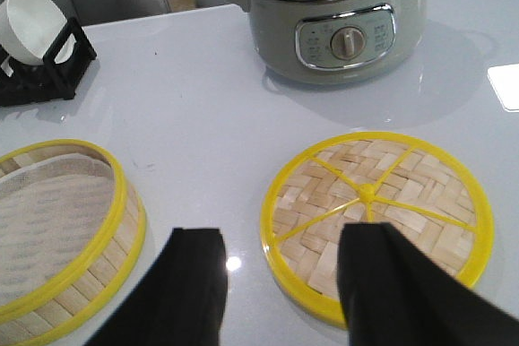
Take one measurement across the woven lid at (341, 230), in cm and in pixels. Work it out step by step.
Real span ~ 21.9 cm
Edge pixels: (265, 254), (481, 187)
Span in pixels = sqrt((481 - 265)**2 + (254 - 187)**2) = 226 px
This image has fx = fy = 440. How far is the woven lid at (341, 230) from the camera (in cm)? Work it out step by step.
Depth = focal length * real span / span in pixels = 440 * 21.9 / 226 = 42.6 cm
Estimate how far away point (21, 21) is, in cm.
68.2
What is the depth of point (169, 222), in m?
0.492
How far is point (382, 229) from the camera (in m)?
0.106
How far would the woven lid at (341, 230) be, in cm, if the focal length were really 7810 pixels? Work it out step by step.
Depth = focal length * real span / span in pixels = 7810 * 21.9 / 226 = 756.8 cm
